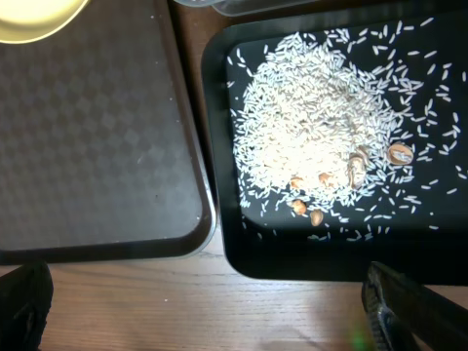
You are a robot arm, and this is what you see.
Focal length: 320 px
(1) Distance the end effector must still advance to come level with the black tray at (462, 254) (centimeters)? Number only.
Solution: 12.2
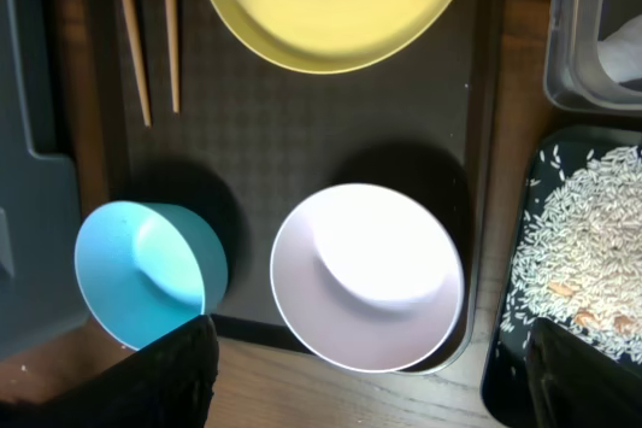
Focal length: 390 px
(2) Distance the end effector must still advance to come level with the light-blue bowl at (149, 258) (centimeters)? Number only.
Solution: 21.7
